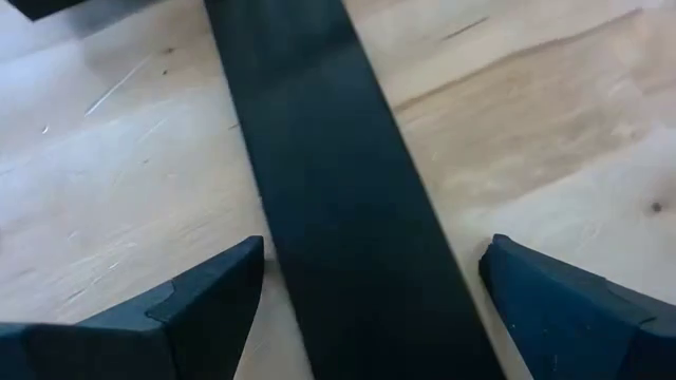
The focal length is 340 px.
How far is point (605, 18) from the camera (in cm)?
12.1
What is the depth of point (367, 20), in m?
0.126
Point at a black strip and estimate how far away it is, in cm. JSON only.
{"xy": [388, 320], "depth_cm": 10.0}
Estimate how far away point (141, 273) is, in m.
0.107
